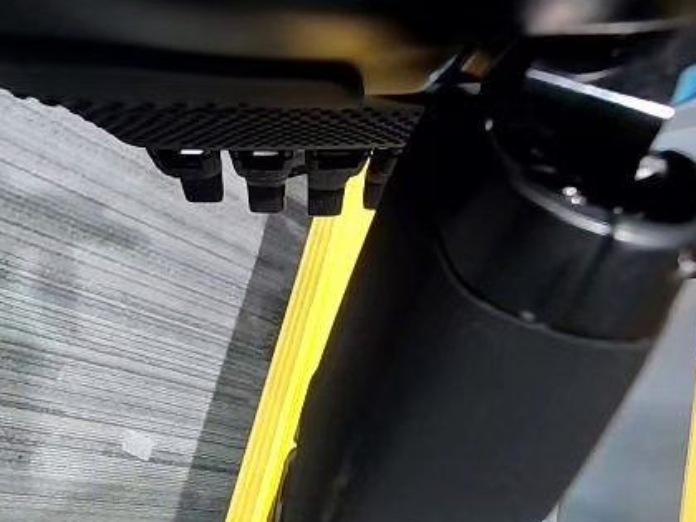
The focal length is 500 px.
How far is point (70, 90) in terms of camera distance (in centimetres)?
6.5

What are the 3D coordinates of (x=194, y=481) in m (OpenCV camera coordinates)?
(-0.219, 0.313, 0.702)

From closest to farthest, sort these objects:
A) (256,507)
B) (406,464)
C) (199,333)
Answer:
(406,464) → (256,507) → (199,333)

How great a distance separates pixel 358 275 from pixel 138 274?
2.041 ft

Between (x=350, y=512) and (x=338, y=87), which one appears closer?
(x=338, y=87)

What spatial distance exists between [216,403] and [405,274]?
71.4 centimetres

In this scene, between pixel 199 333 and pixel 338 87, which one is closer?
pixel 338 87

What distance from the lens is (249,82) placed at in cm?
6.3

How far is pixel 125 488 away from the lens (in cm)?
63.4

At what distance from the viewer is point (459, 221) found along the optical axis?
2.53 inches

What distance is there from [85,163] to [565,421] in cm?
64.2

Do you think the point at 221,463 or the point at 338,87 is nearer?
the point at 338,87

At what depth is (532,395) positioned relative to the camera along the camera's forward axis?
0.235 ft

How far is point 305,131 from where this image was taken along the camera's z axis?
0.318ft

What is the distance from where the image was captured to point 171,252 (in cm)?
67.1

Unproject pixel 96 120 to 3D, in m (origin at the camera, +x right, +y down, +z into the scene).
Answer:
(-0.045, -0.025, 0.085)

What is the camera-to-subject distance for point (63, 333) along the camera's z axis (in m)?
0.577

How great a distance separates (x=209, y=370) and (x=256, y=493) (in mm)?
228

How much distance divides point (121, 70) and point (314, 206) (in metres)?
0.159

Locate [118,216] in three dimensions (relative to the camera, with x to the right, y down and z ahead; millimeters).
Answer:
(-296, -57, 618)

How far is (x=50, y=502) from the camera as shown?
0.572m

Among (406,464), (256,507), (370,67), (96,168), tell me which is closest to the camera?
(370,67)

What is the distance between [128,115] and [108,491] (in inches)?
26.68
